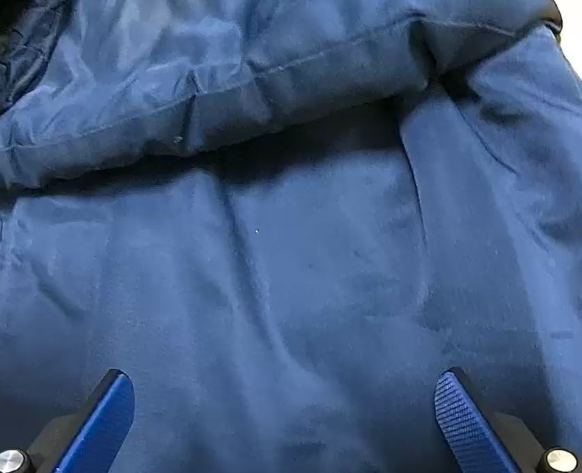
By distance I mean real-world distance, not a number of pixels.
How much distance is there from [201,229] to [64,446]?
0.358ft

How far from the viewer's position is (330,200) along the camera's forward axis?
0.160 metres

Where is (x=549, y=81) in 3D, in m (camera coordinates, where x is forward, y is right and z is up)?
(0.104, 0.077, 0.047)

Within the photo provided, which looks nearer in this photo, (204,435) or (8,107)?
(204,435)

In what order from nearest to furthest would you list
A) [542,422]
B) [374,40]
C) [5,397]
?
[542,422] < [374,40] < [5,397]

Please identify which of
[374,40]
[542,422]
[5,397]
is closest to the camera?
[542,422]

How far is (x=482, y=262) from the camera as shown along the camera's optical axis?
0.387ft

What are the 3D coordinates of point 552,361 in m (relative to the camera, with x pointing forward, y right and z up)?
(0.096, 0.071, -0.033)

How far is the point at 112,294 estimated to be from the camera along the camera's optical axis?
0.165m

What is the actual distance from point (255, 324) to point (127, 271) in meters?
0.059

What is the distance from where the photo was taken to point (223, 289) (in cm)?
16.0

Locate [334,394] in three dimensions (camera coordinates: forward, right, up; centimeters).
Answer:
(13.4, 1.4, -5.2)

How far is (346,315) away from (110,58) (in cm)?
15.5

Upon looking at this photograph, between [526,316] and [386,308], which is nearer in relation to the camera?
[526,316]

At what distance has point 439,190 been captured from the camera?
13.2 centimetres

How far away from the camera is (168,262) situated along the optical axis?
16.6cm

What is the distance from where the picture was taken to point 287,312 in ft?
0.499

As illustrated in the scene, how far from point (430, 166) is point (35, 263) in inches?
6.88

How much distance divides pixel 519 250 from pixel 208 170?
0.410ft

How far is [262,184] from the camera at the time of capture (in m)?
0.172

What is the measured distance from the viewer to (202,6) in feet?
0.552

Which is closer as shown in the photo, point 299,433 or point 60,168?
point 299,433

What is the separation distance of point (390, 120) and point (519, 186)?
0.060 m
